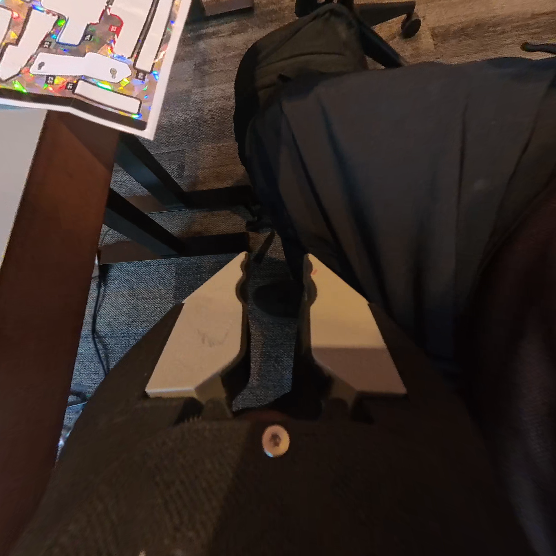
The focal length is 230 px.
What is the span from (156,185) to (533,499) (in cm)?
90.5

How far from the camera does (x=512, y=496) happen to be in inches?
3.65

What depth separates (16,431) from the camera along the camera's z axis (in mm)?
76

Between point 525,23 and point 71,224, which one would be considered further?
point 525,23

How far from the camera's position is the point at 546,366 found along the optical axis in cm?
9.1

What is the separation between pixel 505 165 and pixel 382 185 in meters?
0.070

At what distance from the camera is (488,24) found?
89.1 centimetres

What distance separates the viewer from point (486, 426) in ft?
0.349

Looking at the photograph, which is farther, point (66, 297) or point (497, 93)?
point (497, 93)

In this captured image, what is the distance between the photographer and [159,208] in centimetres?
88.8

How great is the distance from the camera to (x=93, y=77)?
0.339 feet

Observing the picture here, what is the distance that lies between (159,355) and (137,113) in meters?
0.108

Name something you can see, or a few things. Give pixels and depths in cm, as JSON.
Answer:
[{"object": "black backpack", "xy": [301, 60], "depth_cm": 40.4}]

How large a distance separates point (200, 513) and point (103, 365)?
97.5cm

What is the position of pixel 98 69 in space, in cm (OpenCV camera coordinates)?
(-8.0, -9.4, 10.5)

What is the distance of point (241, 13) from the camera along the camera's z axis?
1116mm

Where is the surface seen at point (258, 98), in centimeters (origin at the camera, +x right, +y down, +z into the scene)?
(-3.6, -33.9, 44.2)

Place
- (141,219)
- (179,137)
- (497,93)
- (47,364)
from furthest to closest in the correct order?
(179,137), (141,219), (497,93), (47,364)
